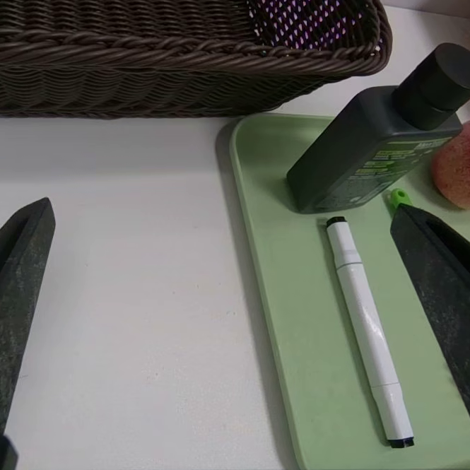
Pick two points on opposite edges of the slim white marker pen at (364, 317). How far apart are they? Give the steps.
Real size ≈ 15.2 cm
Edges: (334, 217), (403, 447)
Apparent size = √((403 − 334)² + (447 − 217)²) = 240 px
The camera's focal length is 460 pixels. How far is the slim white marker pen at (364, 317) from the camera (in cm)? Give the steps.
Depth = focal length × real size ÷ apparent size = 460 × 15.2 ÷ 240 = 29.1 cm
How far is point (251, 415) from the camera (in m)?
0.269
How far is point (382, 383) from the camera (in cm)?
28.4
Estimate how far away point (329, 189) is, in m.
0.302
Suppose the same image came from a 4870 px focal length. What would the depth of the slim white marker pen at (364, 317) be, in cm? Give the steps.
Depth = focal length × real size ÷ apparent size = 4870 × 15.2 ÷ 240 = 308.4 cm
